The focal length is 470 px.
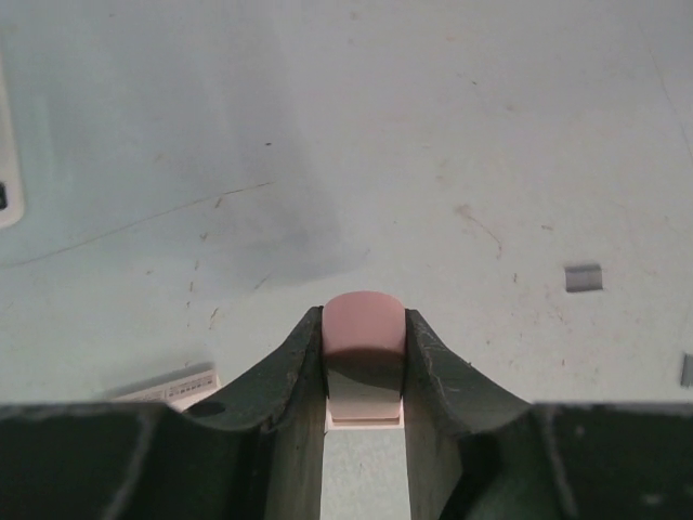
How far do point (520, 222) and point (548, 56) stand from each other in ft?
0.343

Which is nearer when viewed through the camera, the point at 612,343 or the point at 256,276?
the point at 256,276

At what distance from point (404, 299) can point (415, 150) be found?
0.086 metres

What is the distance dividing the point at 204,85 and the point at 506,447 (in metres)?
0.248

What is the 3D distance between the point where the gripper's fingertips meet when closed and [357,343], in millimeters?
35

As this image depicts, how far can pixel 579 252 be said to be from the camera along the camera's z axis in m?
0.284

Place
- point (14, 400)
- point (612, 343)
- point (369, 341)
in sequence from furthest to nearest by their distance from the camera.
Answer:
point (612, 343) → point (14, 400) → point (369, 341)

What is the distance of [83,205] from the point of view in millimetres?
238

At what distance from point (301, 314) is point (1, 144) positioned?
16.4 cm

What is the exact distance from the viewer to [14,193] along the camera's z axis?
0.748 feet

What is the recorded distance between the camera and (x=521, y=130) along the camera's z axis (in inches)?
10.91

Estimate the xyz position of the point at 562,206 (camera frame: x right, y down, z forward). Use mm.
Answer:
(135, -33, 282)

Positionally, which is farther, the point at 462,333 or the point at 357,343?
the point at 462,333

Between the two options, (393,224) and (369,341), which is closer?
(369,341)

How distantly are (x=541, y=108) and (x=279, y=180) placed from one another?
0.166 m

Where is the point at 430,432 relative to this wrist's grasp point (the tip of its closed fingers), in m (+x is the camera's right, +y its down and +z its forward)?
(0.007, 0.009, -0.077)

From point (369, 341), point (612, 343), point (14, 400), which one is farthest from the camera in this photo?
point (612, 343)

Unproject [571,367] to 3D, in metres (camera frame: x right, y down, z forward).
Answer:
(0.141, 0.068, 0.283)

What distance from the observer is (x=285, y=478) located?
0.216 feet

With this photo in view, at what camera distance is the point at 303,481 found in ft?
0.270

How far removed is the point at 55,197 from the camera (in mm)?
236

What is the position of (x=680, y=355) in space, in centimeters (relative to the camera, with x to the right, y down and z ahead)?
(22.3, 6.4, 29.7)

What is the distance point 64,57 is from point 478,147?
0.223 metres

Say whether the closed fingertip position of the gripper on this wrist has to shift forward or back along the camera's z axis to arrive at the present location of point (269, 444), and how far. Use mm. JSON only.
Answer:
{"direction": "back", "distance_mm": 94}

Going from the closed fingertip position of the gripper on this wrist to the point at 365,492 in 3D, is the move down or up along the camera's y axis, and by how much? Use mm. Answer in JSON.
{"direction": "down", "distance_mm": 113}

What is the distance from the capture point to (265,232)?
0.828 feet

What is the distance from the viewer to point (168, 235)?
0.802 feet
